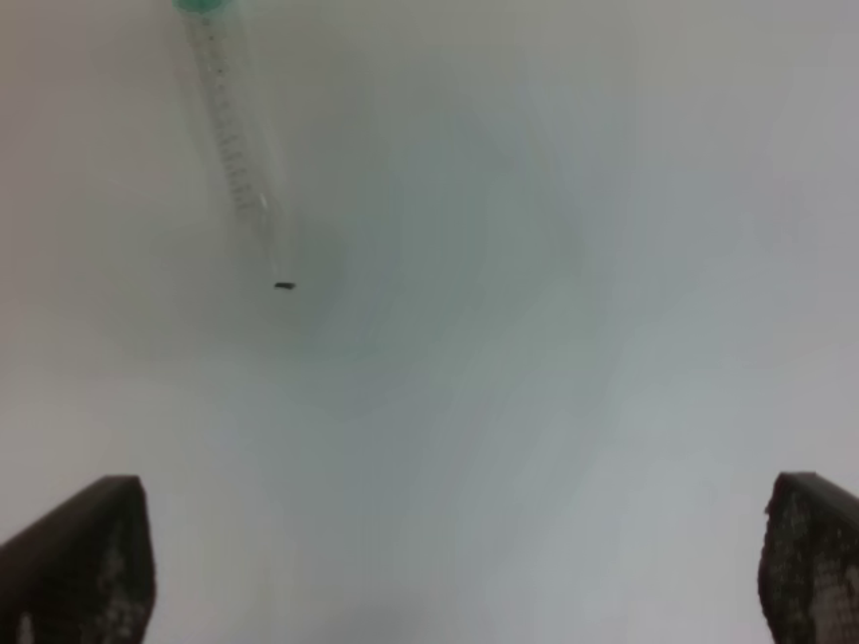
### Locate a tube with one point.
(231, 128)

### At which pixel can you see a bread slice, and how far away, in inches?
No bread slice visible.

